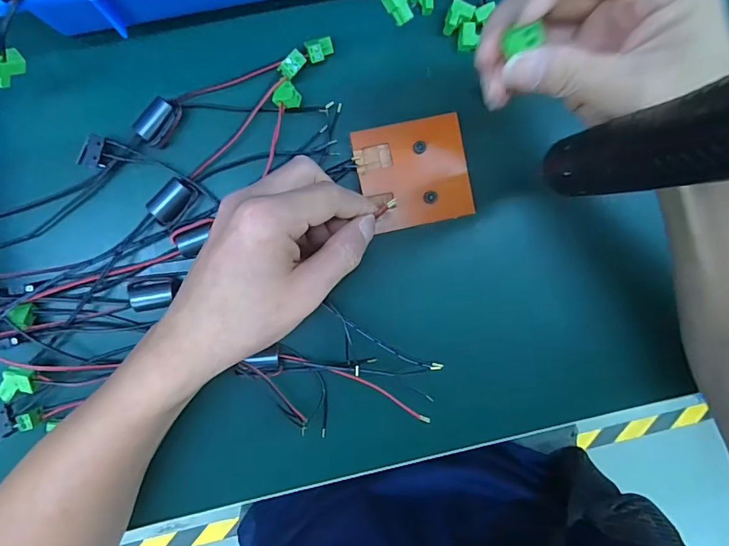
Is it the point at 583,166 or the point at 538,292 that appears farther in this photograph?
the point at 538,292

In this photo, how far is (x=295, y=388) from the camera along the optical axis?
13.61 inches

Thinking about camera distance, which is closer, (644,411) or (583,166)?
(583,166)

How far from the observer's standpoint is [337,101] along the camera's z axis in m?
0.325

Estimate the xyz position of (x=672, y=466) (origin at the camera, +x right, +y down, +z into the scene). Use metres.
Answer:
(0.605, 0.382, 0.943)

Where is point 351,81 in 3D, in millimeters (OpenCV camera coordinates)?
(-9, -134, 325)

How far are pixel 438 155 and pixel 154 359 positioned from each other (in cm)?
22.5

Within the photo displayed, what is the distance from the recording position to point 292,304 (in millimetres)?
257

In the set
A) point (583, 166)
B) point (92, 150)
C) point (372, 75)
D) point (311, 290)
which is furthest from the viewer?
point (372, 75)

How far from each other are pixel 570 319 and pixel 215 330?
0.271 meters

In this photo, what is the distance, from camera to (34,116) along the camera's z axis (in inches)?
11.89

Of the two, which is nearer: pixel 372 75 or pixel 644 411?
pixel 372 75

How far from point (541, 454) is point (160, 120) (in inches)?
17.39

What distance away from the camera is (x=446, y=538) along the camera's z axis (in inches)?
12.40

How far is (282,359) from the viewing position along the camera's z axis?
1.066 ft

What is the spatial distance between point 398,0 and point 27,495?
0.339m

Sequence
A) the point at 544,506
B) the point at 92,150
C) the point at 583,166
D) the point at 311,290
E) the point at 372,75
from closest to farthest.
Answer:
the point at 583,166
the point at 311,290
the point at 92,150
the point at 372,75
the point at 544,506

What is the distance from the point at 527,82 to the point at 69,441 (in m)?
0.304

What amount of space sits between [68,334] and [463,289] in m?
0.287

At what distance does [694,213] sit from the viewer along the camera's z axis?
0.270m

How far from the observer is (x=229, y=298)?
9.54 inches

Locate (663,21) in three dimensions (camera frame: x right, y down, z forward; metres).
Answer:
(0.134, -0.113, 0.214)

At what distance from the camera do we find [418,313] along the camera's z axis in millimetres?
355
